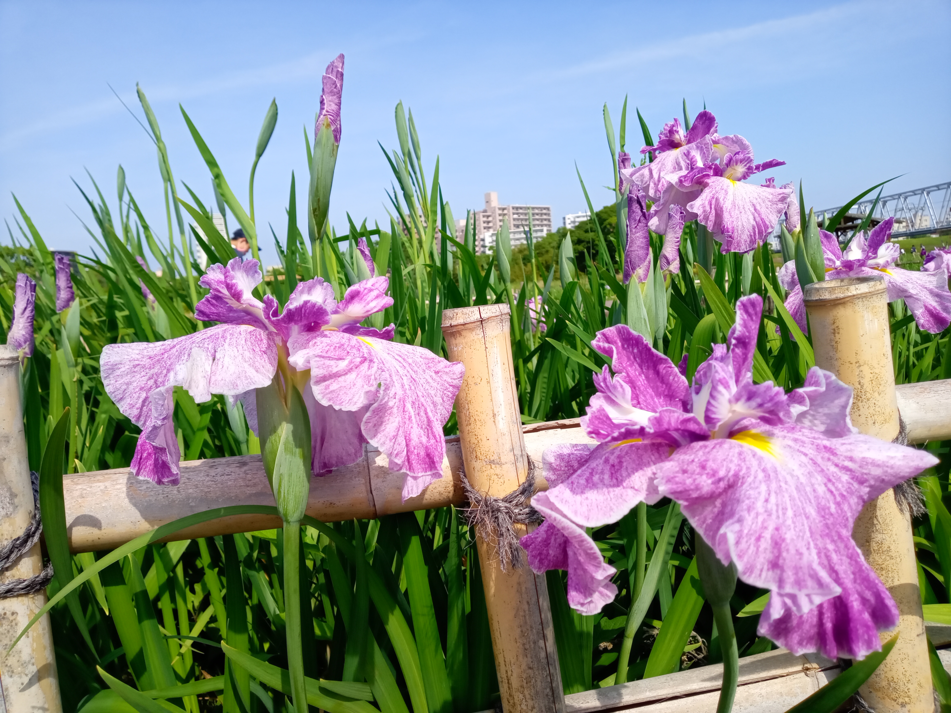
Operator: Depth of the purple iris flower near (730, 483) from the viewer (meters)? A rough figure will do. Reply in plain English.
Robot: It's about 0.26 m away.
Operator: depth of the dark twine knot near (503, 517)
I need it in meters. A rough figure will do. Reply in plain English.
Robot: 0.42 m from the camera.
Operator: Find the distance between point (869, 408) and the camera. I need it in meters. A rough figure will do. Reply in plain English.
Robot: Around 0.42 m.
